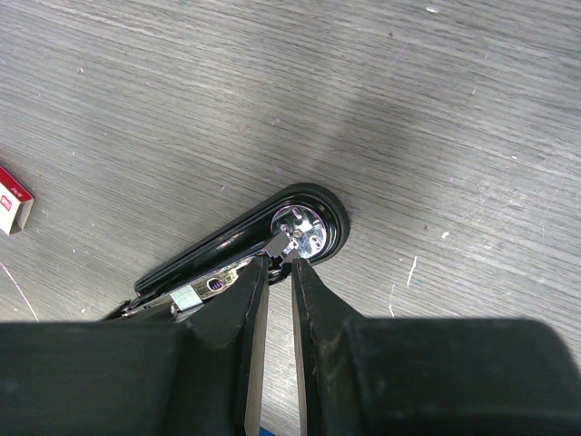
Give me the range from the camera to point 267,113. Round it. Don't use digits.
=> seventeen centimetres
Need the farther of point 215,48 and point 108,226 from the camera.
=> point 108,226
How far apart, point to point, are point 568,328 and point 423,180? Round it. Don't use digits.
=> nine centimetres
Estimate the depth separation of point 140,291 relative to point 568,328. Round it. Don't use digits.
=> eight centimetres
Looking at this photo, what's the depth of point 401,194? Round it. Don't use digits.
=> sixteen centimetres
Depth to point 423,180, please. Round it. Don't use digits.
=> fifteen centimetres
